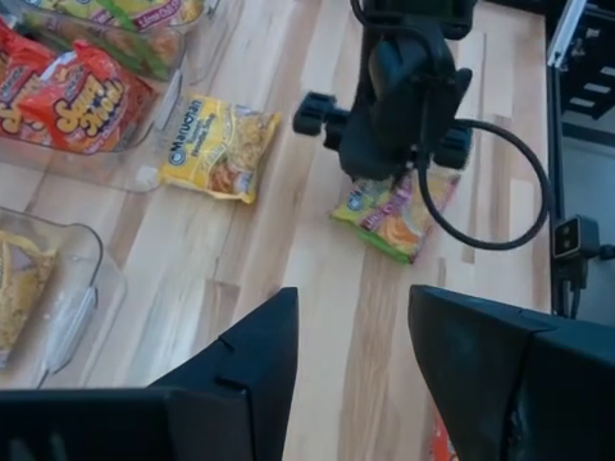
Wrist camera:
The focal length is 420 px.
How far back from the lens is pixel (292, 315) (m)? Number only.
0.088

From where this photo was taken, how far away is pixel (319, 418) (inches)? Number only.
16.6

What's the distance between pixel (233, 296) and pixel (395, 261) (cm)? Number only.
19.3

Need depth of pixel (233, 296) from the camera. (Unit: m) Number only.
0.461

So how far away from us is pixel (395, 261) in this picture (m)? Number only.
0.496

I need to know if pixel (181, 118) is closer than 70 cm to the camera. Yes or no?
Yes.

